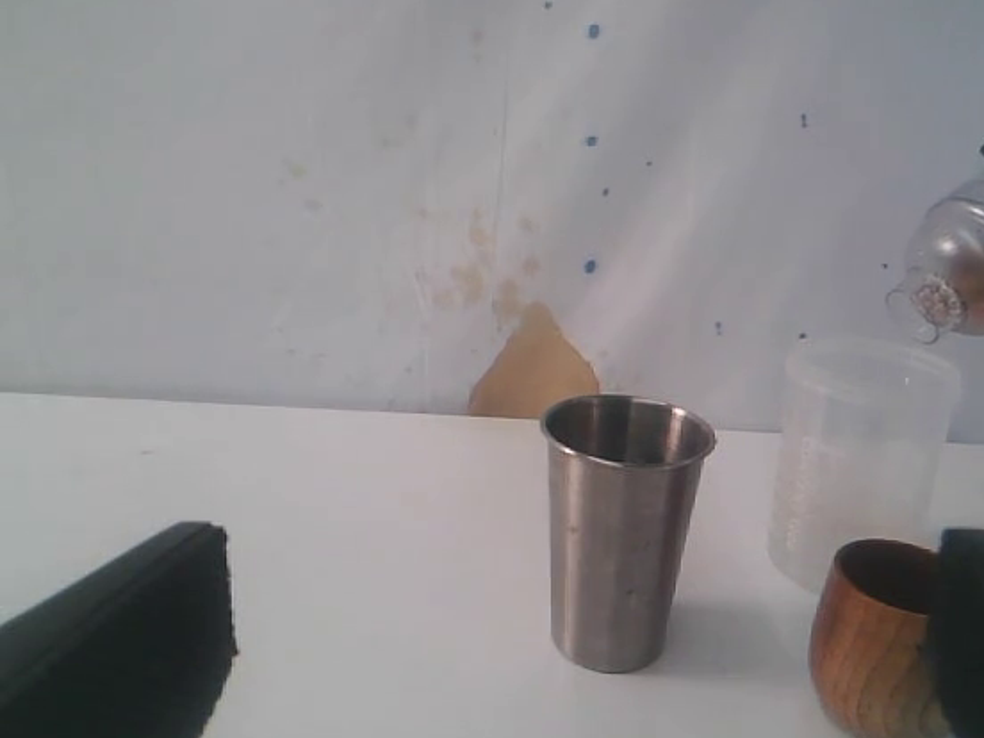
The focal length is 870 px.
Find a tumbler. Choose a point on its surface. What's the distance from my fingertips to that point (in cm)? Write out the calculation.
Where the fingertips would meet: pixel (580, 573), depth ≈ 12.0 cm
Tumbler: pixel (624, 541), depth ≈ 41.4 cm
Forward = object depth − fingertip depth = 41.4 − 12.0 = 29.4 cm
Right of the fingertips ≈ 2.5 cm
Down from the fingertips ≈ 6.3 cm
Distance = √(forward² + right² + down²) = √(29.4² + 2.5² + 6.3²) = 30.2 cm
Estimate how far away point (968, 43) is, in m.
0.68
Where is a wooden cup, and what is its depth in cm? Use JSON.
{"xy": [874, 647], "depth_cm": 38.9}
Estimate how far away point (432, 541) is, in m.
0.56
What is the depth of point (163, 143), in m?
0.69
